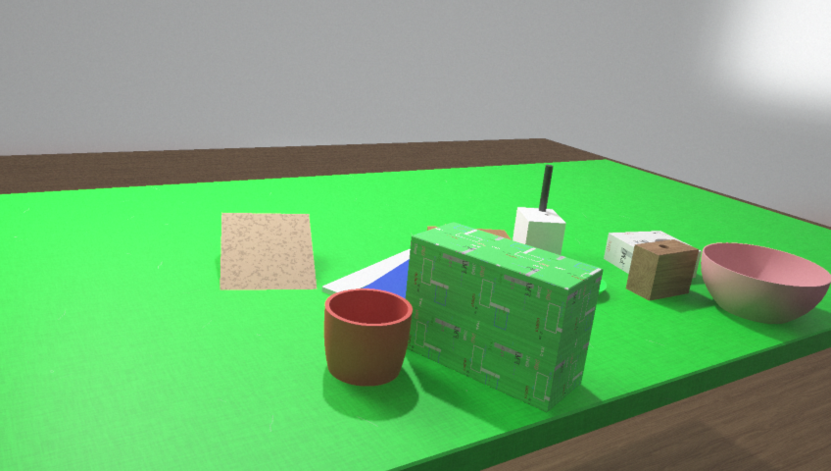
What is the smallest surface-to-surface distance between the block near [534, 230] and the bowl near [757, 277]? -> 17 centimeters
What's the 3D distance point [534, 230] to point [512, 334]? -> 34 centimeters
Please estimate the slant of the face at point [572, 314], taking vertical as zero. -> 0°
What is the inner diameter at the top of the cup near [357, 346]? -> 7 centimeters
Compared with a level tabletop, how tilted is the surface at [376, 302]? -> 89°
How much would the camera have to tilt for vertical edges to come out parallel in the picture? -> 19°
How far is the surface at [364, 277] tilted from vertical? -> 90°
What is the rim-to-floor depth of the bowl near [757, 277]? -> 5 centimeters
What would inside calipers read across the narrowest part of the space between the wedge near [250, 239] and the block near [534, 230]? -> 28 centimeters
